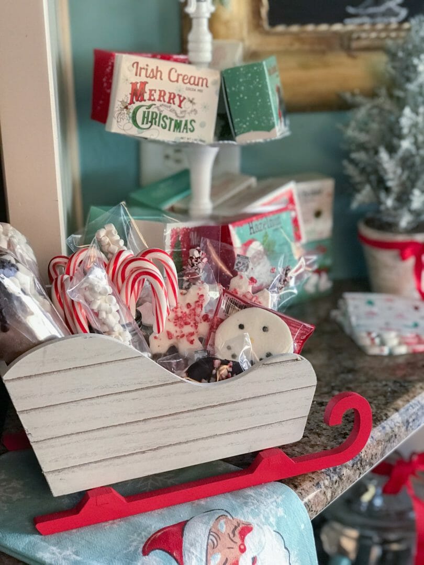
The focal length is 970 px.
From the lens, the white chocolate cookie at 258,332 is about 815 mm away.
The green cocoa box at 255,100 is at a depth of 969 mm.
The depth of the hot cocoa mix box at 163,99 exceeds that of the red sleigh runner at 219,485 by 143 mm.
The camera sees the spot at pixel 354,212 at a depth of 1263 mm.
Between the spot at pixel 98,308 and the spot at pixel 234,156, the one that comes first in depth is the spot at pixel 98,308.
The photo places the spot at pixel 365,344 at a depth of 1059 mm.
